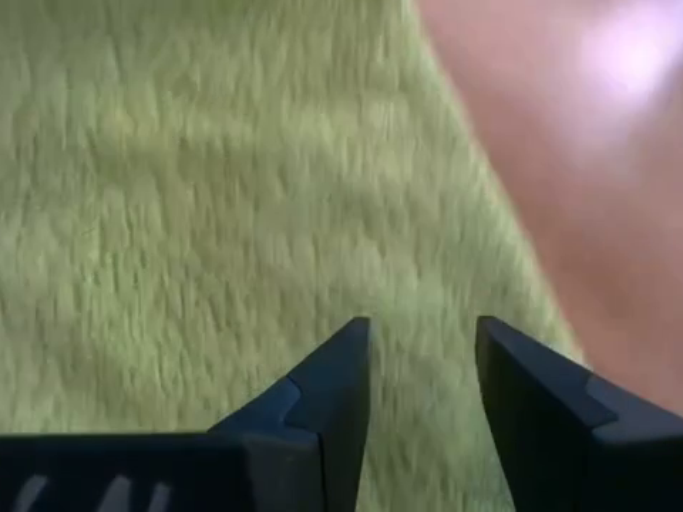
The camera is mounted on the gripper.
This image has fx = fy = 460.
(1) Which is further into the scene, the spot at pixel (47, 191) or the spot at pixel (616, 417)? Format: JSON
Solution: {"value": "spot at pixel (47, 191)"}
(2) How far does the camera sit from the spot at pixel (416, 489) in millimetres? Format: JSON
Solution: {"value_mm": 107}
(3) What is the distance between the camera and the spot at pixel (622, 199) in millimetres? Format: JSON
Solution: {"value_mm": 137}
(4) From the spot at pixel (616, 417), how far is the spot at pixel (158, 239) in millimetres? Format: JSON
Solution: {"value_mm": 106}
